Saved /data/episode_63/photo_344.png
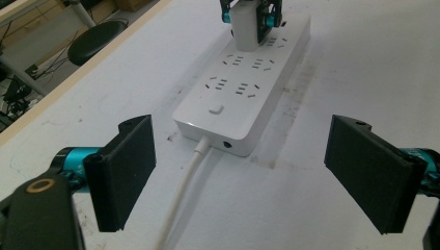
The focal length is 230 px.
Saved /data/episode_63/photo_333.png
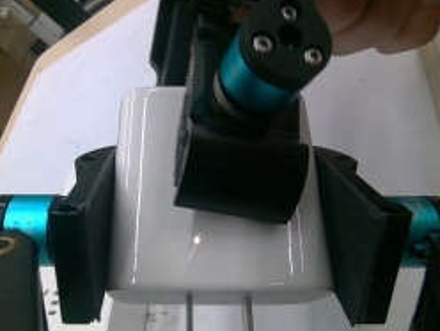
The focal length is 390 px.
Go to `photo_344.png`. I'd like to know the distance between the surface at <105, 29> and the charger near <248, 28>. In the real scene, the surface at <105, 29> and the charger near <248, 28> are separated by 110.4 cm, point to point.
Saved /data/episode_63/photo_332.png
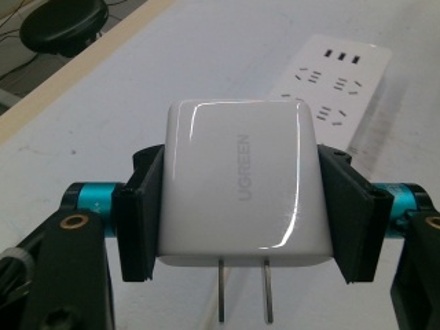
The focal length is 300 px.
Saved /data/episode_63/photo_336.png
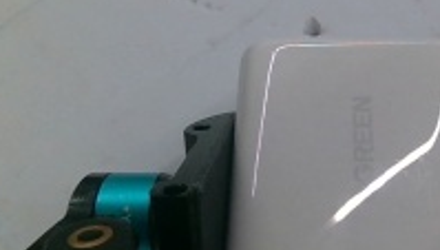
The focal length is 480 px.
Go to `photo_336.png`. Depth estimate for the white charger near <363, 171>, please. From where the picture was taken, the white charger near <363, 171> is about 7.4 cm away.
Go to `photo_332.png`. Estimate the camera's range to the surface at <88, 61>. The range from the camera to the surface at <88, 61> is 41.5 cm.
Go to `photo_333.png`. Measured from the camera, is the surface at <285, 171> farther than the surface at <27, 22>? No
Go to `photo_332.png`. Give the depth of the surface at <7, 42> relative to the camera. Along the camera's viewing axis, the surface at <7, 42> is 178.6 cm out.
